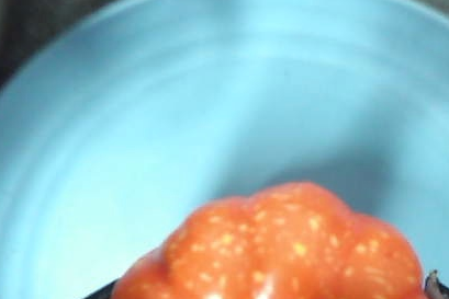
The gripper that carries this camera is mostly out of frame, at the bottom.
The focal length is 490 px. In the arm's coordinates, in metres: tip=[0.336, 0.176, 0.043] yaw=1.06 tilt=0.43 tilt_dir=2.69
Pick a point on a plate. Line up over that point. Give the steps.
Plate: pixel (236, 82)
Going straight down, the gripper lands at: (275, 292)
Error right in the image ≈ -0.014 m
Error up in the image ≈ 0.066 m
Image right, in the arm's axes = (cos(yaw), sin(yaw)) = (cos(1.06), sin(1.06)) = (0.489, 0.872)
Image up, in the arm's axes = (-sin(yaw), cos(yaw)) = (-0.872, 0.489)
Move = error right × image right + error up × image up = -0.014 × (0.489, 0.872) + 0.066 × (-0.872, 0.489) = (-0.064, 0.020) m
New position = tip + move = (0.336, 0.176) + (-0.064, 0.020) = (0.272, 0.196) m
Distance to move = √((-0.064)² + 0.020²) = 0.067 m
Lined up to begin with (within 0.02 m)? 0.067 ≥ 0.02, so no
